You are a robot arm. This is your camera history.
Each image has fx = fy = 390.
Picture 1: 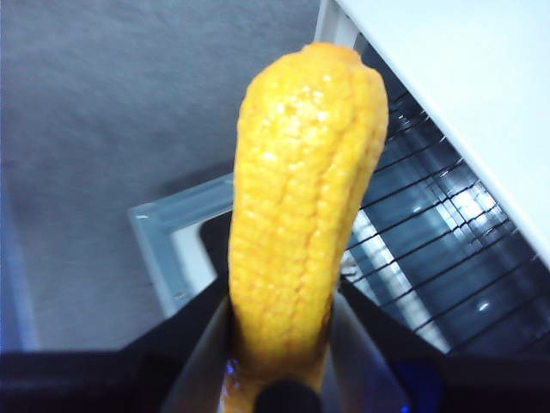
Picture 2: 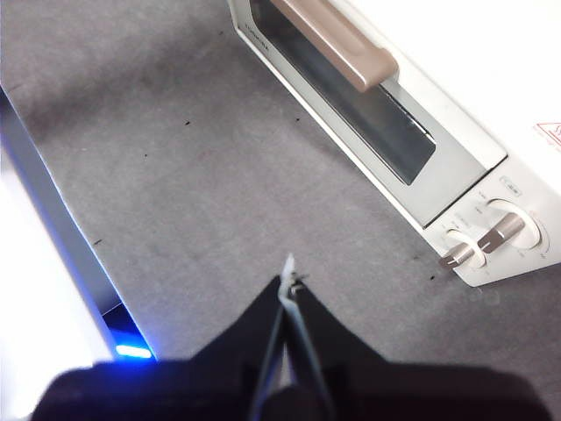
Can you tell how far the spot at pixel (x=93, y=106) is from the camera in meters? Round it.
0.45
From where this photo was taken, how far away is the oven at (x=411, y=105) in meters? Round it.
0.25
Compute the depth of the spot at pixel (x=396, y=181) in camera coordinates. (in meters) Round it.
0.35
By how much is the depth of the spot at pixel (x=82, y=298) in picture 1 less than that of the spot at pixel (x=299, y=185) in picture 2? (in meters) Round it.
0.09
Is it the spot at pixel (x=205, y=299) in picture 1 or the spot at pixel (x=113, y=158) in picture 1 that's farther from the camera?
spot at pixel (x=113, y=158) in picture 1
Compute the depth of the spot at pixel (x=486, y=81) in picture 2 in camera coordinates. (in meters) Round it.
0.21
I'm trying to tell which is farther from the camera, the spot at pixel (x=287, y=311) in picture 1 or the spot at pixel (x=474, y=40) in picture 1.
spot at pixel (x=474, y=40) in picture 1
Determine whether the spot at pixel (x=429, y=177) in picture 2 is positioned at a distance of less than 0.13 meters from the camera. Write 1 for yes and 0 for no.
0
